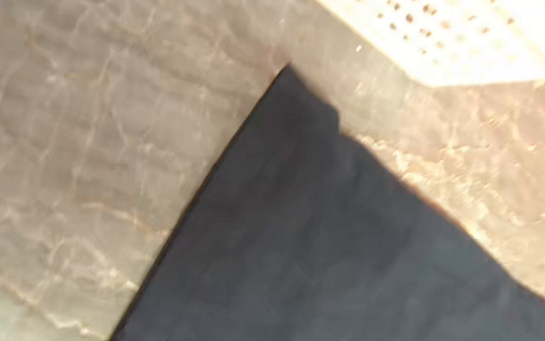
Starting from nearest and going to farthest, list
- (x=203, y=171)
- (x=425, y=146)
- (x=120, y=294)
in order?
1. (x=120, y=294)
2. (x=203, y=171)
3. (x=425, y=146)

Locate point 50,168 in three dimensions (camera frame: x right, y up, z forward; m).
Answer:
(-0.082, -0.001, 0.159)

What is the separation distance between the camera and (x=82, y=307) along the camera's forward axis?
15.3 centimetres

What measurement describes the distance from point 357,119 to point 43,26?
146 mm

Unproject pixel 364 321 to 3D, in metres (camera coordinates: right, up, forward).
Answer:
(0.053, -0.082, 0.194)

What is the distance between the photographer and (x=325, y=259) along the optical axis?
0.192 metres

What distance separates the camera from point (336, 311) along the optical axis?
189mm

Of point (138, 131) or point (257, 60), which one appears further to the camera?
point (257, 60)

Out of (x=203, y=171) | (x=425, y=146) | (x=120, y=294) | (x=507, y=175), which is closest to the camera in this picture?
(x=120, y=294)

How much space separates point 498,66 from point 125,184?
180 millimetres

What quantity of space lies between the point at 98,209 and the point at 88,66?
54 millimetres

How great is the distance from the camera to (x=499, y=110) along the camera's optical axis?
0.876ft

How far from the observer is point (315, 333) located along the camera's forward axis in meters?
0.183

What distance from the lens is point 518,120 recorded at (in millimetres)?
275

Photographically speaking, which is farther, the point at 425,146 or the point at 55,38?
the point at 425,146

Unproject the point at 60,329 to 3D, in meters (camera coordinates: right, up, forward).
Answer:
(-0.079, -0.058, 0.149)

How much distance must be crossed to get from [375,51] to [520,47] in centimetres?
9.2

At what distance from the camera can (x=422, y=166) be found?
0.747 feet

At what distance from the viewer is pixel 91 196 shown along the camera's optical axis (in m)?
0.161

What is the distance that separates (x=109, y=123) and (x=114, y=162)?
1.5 cm

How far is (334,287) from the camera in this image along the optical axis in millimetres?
191

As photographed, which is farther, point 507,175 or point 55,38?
point 507,175

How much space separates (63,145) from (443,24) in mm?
167
